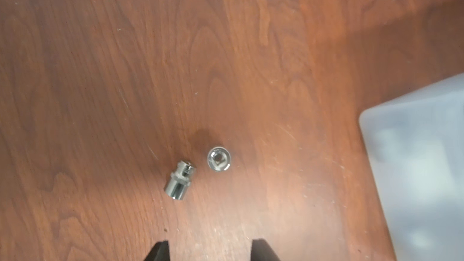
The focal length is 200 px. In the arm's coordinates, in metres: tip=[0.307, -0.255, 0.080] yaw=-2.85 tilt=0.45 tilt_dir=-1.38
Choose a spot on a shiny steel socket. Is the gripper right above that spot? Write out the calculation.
Shiny steel socket: pixel (177, 185)
Where the gripper would land: (208, 197)
Error right in the picture ~ -0.023 m
Error up in the picture ~ 0.013 m
Picture right, in the arm's axes = (cos(yaw), sin(yaw)) = (cos(-2.85), sin(-2.85)) = (-0.958, -0.287)
Picture up, in the arm's axes = (-sin(yaw), cos(yaw)) = (0.287, -0.958)
Move = error right * picture right + error up * picture up = -0.023 * (-0.958, -0.287) + 0.013 * (0.287, -0.958) = (0.026, -0.006) m
New position = tip + move = (0.307, -0.255) + (0.026, -0.006) = (0.333, -0.261) m
Distance to move = sqrt(0.026**2 + (-0.006)**2) = 0.027 m
Lined up (within 0.02 m)? 0.027 >= 0.02, so no
